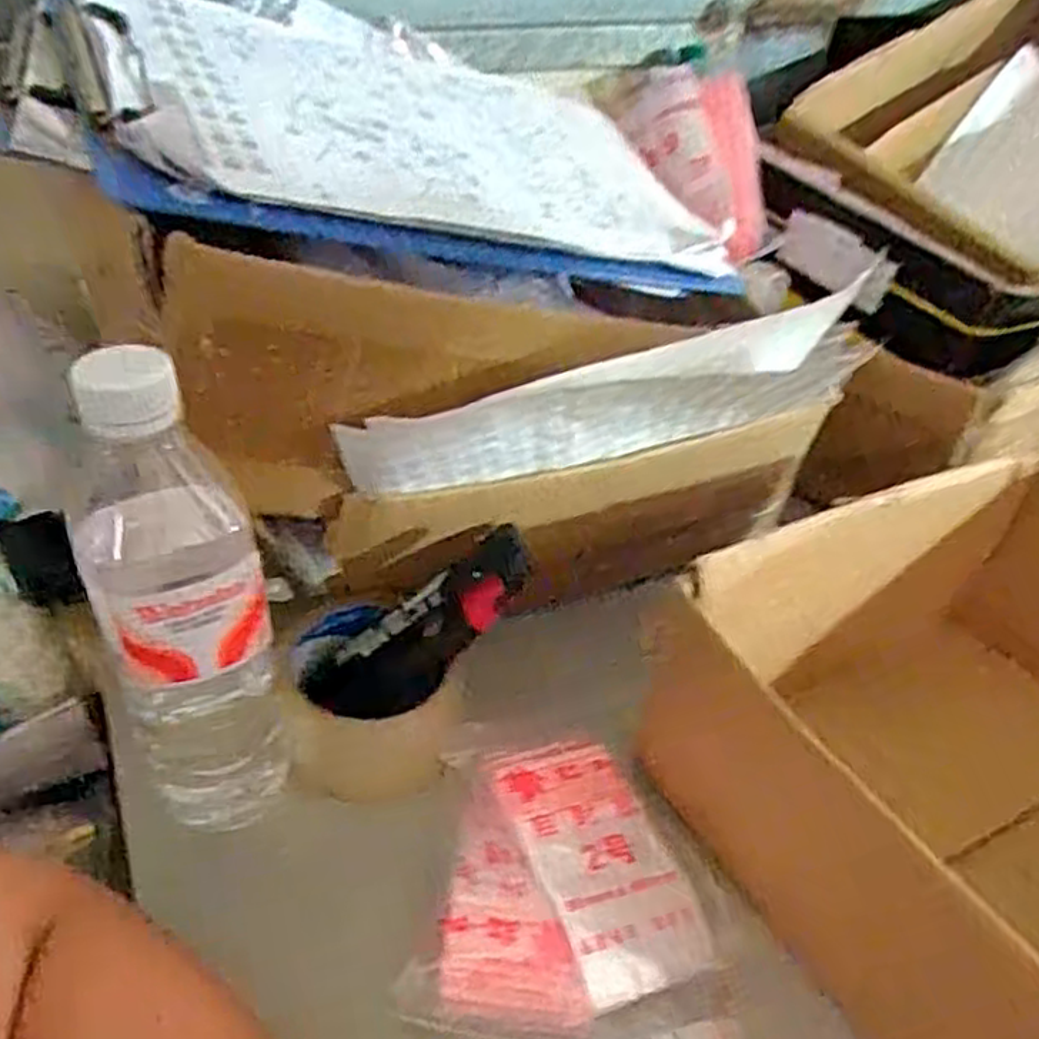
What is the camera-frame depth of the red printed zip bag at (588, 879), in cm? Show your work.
Edge pixels: (544, 746), (665, 992)
Real size across the line of sight ≈ 12.2 cm
Apparent size = √((665 − 544)² + (992 − 746)²) = 274 px
Focal length ≈ 930 px
Depth = focal length × real size / apparent size = 930 × 12.2 / 274 = 41.4 cm
